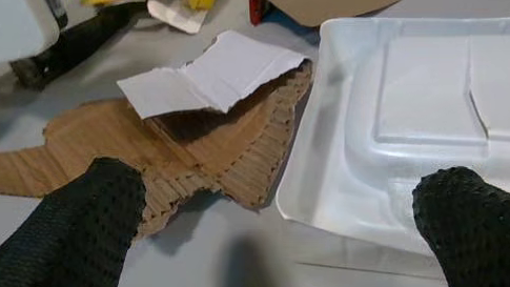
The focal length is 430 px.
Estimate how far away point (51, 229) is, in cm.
6.6
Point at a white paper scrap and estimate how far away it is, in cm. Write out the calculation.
Position in the image: (238, 64)
Edge pixels: (138, 112), (280, 46)
Span in pixels = √((280 − 138)² + (112 − 46)²) = 157 px
True span ≈ 6.3 cm
Distance from the camera = focal length × true span ÷ span in pixels = 430 × 6.3 ÷ 157 = 17.3 cm
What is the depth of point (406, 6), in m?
0.23
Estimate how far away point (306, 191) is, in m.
0.14
